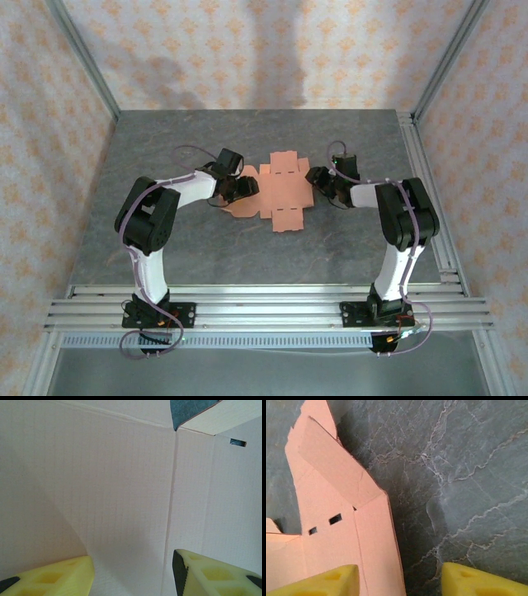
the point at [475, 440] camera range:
9.0 centimeters
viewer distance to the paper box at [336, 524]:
15.6 centimeters
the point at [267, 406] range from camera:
28.5 centimeters
